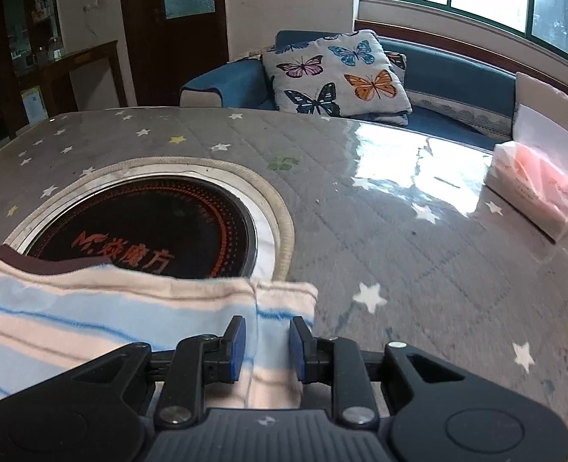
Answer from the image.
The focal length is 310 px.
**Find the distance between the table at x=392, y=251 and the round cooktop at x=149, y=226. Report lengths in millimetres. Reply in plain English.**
Roughly 210 millimetres in a straight line.

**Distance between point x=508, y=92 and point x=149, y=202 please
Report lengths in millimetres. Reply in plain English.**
Best guess: 1813 millimetres.

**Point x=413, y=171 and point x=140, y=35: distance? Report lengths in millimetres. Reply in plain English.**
roughly 2435 millimetres

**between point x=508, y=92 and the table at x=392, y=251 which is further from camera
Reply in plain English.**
Point x=508, y=92 is further.

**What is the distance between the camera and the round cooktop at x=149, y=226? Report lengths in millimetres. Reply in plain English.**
It's 265 millimetres away.

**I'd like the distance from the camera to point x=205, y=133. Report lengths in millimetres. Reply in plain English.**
Close to 408 millimetres.

